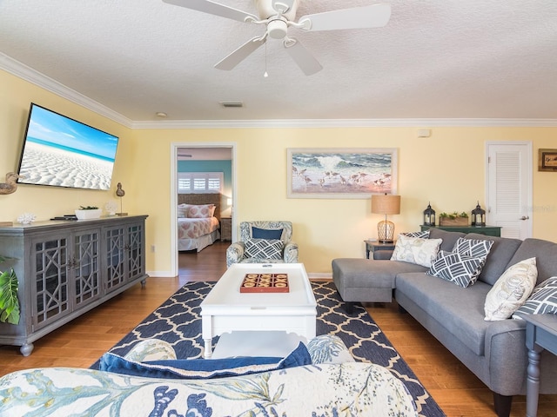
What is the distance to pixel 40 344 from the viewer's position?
90.8 inches

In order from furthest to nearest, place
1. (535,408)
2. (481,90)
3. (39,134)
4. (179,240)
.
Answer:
(179,240) > (481,90) > (39,134) > (535,408)

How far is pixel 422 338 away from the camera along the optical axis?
2.38 m

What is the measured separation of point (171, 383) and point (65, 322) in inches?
106

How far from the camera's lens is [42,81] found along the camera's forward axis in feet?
8.96

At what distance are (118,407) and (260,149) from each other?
4.05 m

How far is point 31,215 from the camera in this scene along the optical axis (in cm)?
235

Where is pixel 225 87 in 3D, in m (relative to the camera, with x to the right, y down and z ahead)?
(-0.57, -1.32, 3.00)

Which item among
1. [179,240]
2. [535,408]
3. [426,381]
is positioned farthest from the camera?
[179,240]

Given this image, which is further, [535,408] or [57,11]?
[57,11]

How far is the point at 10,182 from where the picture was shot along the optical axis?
2.38 metres

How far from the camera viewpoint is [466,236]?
276 cm

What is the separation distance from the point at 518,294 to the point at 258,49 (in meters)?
2.46

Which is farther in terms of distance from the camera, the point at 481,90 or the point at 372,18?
the point at 481,90

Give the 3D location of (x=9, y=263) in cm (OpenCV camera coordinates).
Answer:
(-204, 42, 209)

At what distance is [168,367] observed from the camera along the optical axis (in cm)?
55

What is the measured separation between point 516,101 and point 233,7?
3.55 metres

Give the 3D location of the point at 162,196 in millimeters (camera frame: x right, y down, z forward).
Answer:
(-1818, -184, 4324)

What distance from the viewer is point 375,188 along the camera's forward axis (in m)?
4.24

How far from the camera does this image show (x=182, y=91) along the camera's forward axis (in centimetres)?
311

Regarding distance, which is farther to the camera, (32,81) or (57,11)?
(32,81)

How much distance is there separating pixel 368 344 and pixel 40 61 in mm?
3733

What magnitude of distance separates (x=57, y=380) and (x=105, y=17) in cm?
227
